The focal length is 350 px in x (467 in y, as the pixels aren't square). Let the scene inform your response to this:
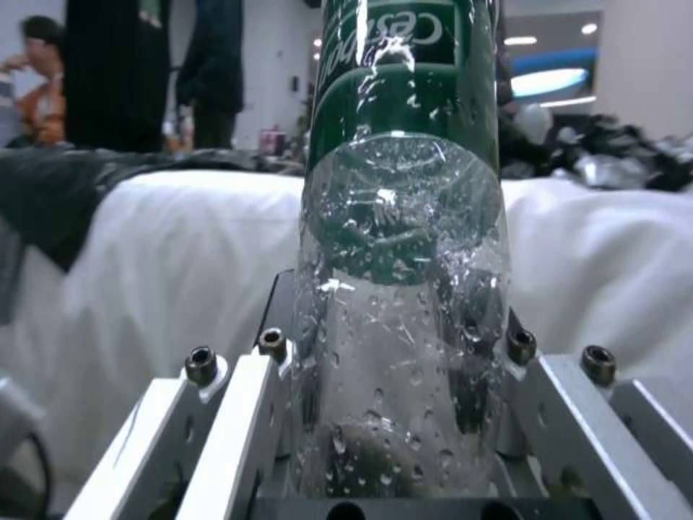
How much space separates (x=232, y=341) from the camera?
0.898 ft

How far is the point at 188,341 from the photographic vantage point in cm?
27.3
